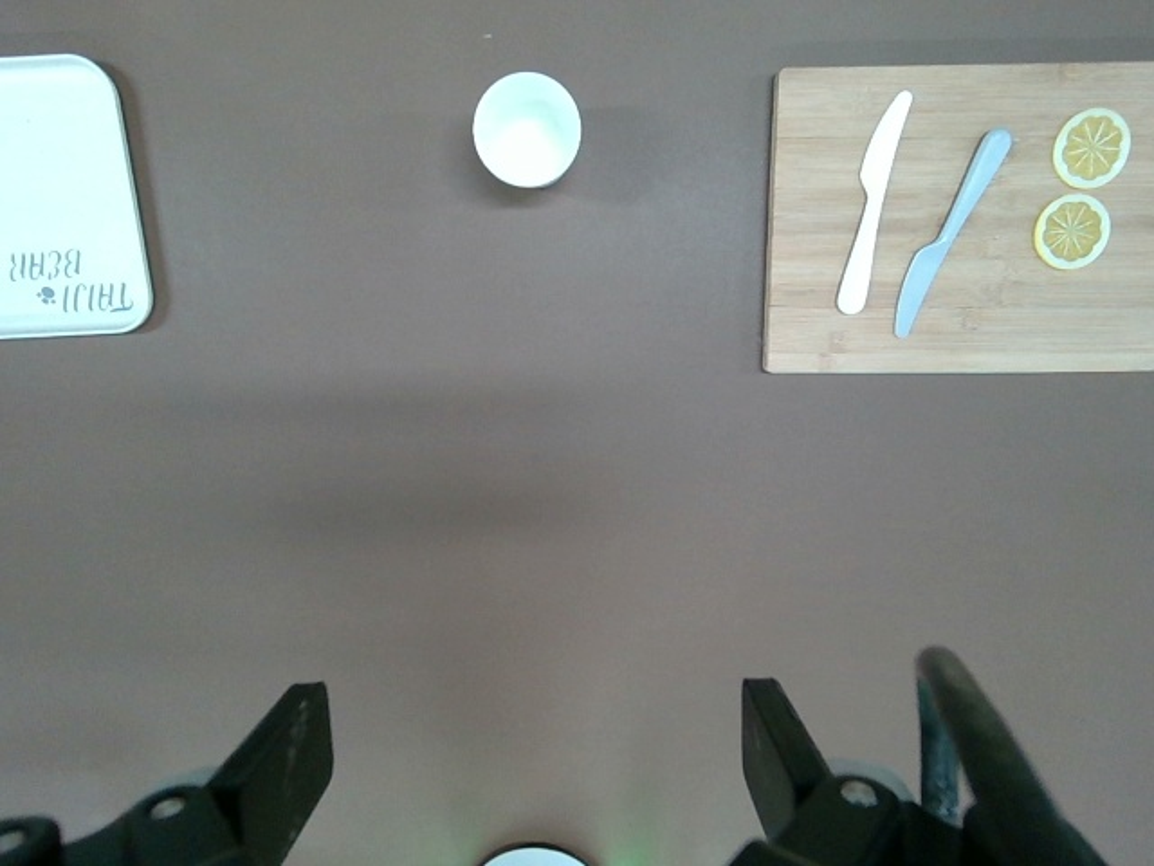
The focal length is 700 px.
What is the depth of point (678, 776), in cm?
67.7
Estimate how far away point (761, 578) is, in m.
0.64
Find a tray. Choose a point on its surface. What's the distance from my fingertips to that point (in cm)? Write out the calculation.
Where the fingertips would meet: pixel (535, 690), depth ≈ 16.4 cm
Tray: pixel (64, 199), depth ≈ 58.2 cm
Forward = object depth - fingertip depth = 58.2 - 16.4 = 41.8 cm
Right of the fingertips ≈ -42.5 cm
Down from the fingertips ≈ -25.9 cm
Total distance = sqrt(forward^2 + right^2 + down^2) = sqrt(41.8^2 + (-42.5)^2 + (-25.9)^2) = 65.0 cm
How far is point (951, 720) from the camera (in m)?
0.11
